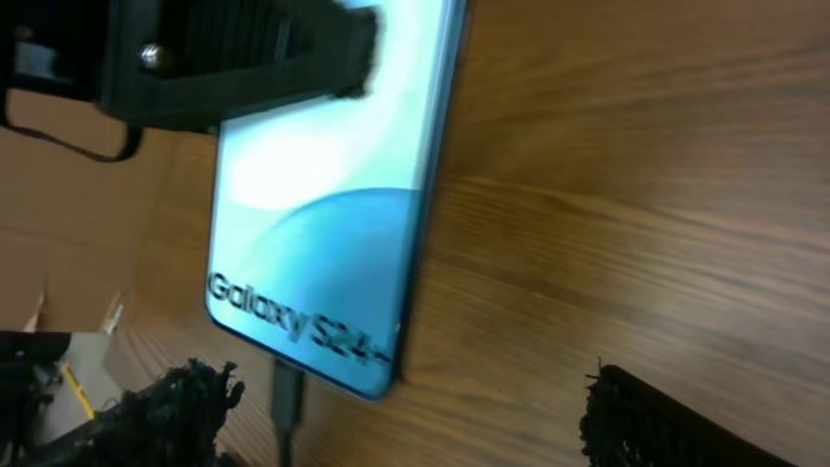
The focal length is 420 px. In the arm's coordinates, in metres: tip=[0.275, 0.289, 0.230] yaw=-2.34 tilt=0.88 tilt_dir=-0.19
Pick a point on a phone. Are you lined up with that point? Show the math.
Phone: at (327, 164)
Going straight down, the gripper lands at: (605, 363)
Gap right in the picture ≈ -0.020 m
Gap up in the picture ≈ 0.055 m
Picture right, in the arm's axes = (cos(yaw), sin(yaw)) = (cos(-2.34), sin(-2.34)) = (-0.696, -0.718)
Picture up, in the arm's axes = (-sin(yaw), cos(yaw)) = (0.718, -0.696)
Move = gap right · picture right + gap up · picture up = -0.020 · (-0.696, -0.718) + 0.055 · (0.718, -0.696) = (0.053, -0.024) m
New position = tip + move = (0.275, 0.289) + (0.053, -0.024) = (0.328, 0.265) m
Distance to move = √(0.053² + (-0.024)²) = 0.058 m
Lined up (within 0.02 m)? 0.058 ≥ 0.02, so no
